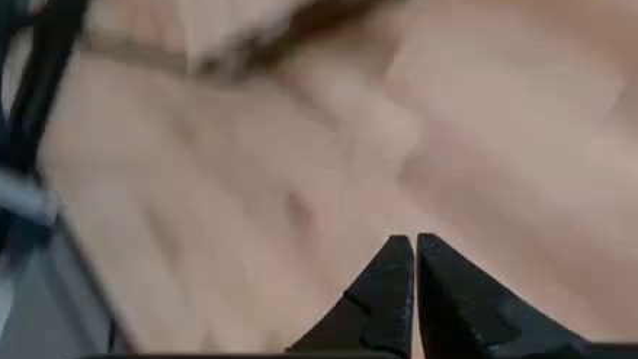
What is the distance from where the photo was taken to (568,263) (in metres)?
0.25

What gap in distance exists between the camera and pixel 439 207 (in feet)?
0.98

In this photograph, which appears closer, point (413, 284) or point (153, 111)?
point (413, 284)

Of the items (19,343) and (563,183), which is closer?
(563,183)

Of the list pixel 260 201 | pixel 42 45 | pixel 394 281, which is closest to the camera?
pixel 394 281

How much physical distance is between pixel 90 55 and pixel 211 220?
1.050ft

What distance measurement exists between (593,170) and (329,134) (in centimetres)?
18.7

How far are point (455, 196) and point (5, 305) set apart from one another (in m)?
3.12

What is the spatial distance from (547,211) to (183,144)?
1.148 feet

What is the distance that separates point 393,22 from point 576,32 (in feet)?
0.41

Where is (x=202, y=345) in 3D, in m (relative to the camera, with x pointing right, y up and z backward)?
(-0.106, -0.153, -0.447)

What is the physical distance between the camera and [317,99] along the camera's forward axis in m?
0.37

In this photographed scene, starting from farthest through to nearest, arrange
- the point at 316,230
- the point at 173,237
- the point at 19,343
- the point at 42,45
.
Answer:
the point at 19,343 > the point at 42,45 > the point at 173,237 > the point at 316,230

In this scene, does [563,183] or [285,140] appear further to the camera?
[285,140]

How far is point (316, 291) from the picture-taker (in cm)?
36.3

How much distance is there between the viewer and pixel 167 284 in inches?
19.20

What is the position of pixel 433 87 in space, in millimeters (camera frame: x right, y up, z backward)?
(76, 61, -306)

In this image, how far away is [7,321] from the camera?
273.0 centimetres

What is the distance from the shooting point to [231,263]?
0.43m

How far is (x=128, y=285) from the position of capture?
53.5cm

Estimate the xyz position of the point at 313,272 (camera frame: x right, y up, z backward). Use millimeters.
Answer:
(-4, -71, -365)

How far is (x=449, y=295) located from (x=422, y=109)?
25.2 centimetres

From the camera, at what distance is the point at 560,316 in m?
0.25
